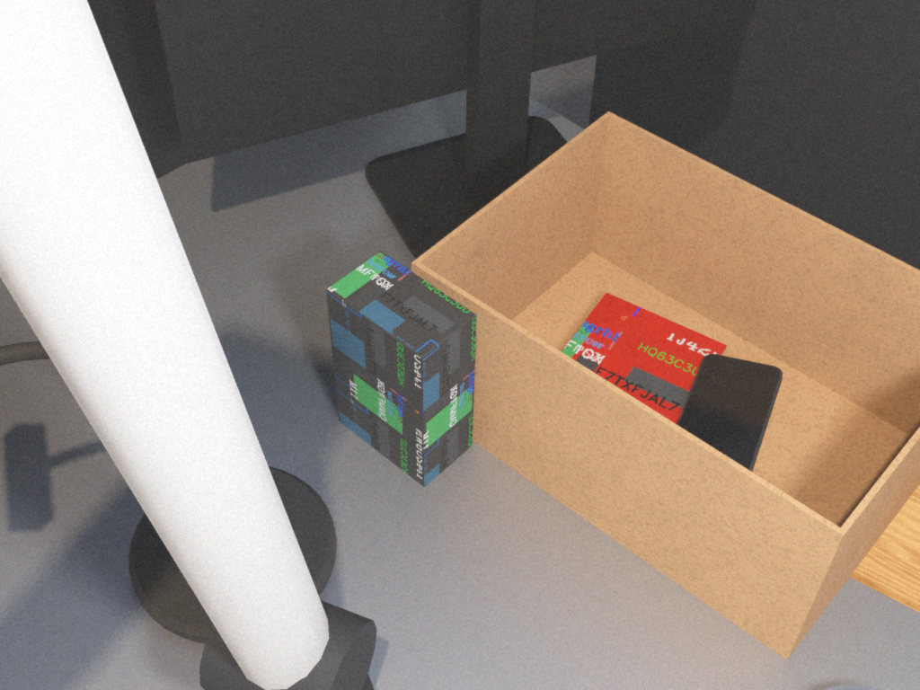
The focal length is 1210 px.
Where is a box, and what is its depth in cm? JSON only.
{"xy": [402, 366], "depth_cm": 91.8}
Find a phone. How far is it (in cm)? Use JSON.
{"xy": [731, 405], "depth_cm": 103.3}
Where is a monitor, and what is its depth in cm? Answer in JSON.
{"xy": [394, 63], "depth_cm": 109.6}
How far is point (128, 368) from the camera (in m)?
0.443
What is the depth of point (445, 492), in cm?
100.9
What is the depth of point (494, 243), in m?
1.031
